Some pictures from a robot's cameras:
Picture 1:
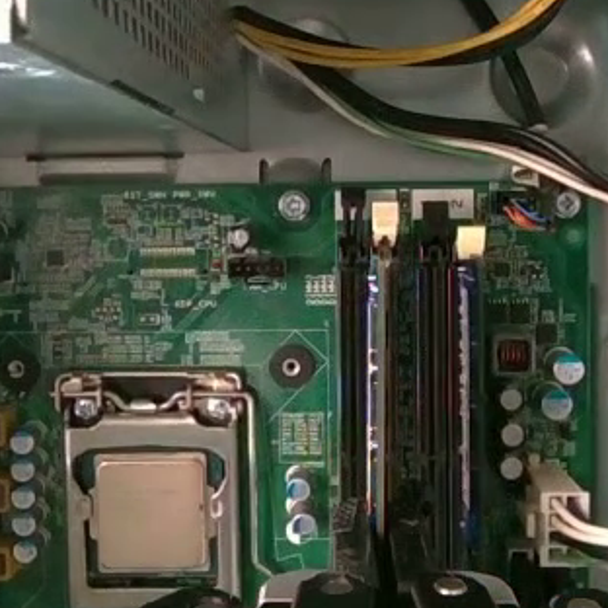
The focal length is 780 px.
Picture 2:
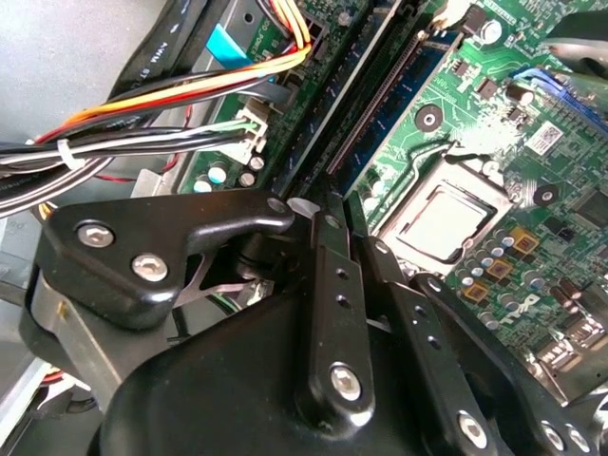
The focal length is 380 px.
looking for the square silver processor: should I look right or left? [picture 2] right
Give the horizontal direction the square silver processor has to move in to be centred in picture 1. right
